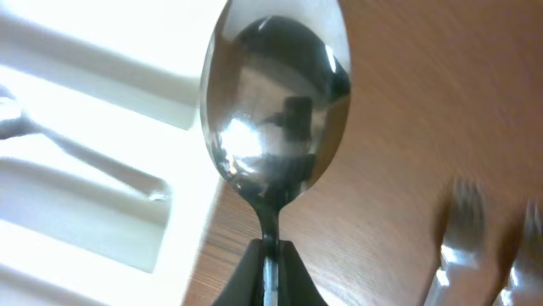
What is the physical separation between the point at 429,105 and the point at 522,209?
109mm

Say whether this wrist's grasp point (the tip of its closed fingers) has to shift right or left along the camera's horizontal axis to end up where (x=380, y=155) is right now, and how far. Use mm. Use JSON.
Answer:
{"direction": "right", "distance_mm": 87}

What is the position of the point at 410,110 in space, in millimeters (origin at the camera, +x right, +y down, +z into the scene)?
(107, -32, 208)

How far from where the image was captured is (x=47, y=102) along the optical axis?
0.729 ft

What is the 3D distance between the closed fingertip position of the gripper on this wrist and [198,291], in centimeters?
17.6

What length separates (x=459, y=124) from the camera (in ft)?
0.680

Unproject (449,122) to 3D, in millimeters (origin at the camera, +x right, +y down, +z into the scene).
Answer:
(137, -22, 208)

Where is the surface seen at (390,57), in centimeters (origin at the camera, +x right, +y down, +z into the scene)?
(9.1, -7.1, 20.5)

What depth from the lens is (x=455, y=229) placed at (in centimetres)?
21.6

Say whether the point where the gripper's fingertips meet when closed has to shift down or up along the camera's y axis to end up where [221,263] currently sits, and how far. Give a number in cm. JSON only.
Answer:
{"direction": "down", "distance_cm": 6.0}

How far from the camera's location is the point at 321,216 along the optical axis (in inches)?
8.74

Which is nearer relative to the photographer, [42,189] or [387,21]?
[387,21]

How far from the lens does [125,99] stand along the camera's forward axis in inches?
8.61

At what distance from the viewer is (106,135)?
22.4 centimetres

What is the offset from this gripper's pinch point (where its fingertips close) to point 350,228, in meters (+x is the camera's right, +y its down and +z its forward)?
(0.066, 0.027, 0.127)

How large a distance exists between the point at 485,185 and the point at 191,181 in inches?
9.12

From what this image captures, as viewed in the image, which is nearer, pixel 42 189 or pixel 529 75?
pixel 529 75

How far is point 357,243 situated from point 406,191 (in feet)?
0.186

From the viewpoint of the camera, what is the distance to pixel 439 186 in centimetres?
21.3

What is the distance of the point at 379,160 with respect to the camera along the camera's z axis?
21.4 cm

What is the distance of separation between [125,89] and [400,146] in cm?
22.0

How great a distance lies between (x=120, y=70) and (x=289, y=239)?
19.1cm

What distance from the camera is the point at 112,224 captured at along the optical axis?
232 mm

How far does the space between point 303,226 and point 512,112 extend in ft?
0.590

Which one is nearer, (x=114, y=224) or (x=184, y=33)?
(x=184, y=33)
